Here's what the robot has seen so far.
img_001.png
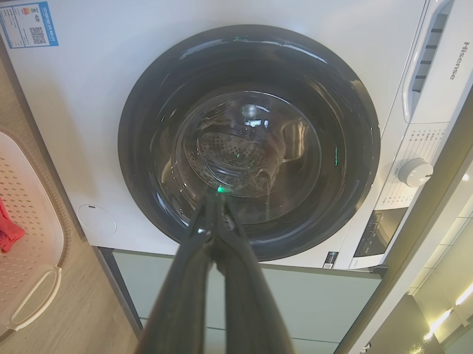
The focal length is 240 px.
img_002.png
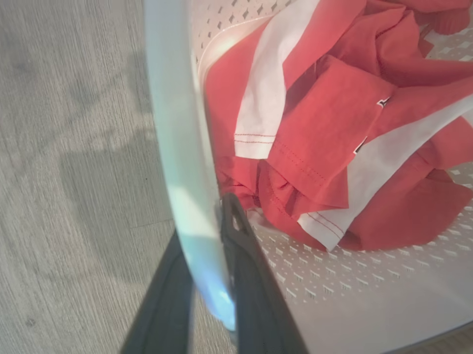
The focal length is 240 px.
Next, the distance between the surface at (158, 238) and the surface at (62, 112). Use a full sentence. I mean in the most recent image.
The surface at (158, 238) and the surface at (62, 112) are 0.147 m apart.
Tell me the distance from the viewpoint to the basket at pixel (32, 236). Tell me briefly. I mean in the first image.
The depth of the basket at pixel (32, 236) is 0.418 m.
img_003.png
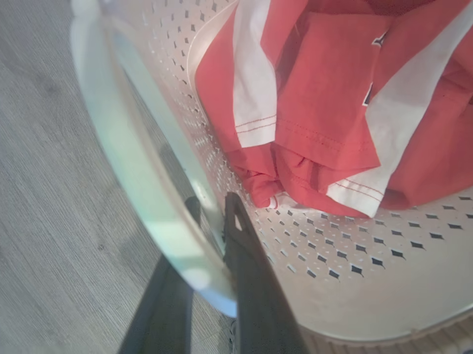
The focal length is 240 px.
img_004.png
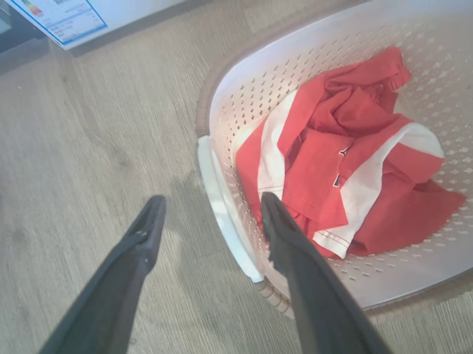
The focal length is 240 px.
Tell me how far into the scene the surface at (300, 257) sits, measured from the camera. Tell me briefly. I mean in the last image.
The camera depth at the surface at (300, 257) is 0.074 m.
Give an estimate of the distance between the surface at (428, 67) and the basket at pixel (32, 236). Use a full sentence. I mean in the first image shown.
The actual distance between the surface at (428, 67) and the basket at pixel (32, 236) is close to 0.742 m.
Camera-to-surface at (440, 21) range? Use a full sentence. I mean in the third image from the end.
Along the camera's viewing axis, the surface at (440, 21) is 0.194 m out.
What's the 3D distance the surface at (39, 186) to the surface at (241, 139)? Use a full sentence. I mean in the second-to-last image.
Measured point to point, the surface at (39, 186) and the surface at (241, 139) are 0.361 m apart.
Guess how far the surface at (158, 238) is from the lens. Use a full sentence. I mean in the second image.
Along the camera's viewing axis, the surface at (158, 238) is 0.242 m out.
